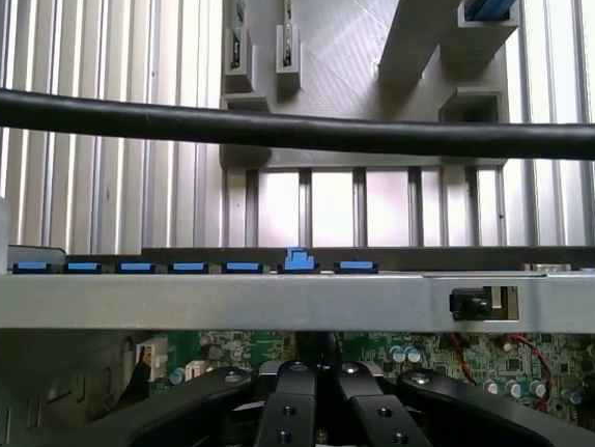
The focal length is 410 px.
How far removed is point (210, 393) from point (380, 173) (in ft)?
0.755

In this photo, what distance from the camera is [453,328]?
0.395 ft

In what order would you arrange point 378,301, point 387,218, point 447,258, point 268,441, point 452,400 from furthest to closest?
point 387,218
point 447,258
point 378,301
point 452,400
point 268,441

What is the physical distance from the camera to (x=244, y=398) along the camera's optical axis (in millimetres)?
104

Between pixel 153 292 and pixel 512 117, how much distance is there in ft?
0.932

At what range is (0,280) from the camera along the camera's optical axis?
0.125 m

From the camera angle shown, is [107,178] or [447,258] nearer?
[447,258]

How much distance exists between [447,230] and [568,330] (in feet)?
0.585

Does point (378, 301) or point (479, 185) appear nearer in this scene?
point (378, 301)

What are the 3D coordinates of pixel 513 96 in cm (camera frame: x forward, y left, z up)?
(30.2, -15.7, 9.2)

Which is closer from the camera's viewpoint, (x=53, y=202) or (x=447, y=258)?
(x=447, y=258)

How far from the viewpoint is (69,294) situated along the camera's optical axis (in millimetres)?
124

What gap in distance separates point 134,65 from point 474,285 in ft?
0.975

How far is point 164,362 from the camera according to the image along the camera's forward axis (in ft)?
0.870

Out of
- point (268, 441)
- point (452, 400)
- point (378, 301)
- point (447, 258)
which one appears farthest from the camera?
point (447, 258)

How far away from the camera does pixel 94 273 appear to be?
5.51 inches

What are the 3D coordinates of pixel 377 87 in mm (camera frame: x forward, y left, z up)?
(299, -58, 98)

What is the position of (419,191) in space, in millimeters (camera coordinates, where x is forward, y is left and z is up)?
(296, -87, 23)

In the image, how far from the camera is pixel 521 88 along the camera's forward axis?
0.302m

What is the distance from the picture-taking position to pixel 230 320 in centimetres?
12.1

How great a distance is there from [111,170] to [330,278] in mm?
242

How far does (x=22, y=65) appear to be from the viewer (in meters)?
0.316

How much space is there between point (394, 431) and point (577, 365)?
9.53 inches
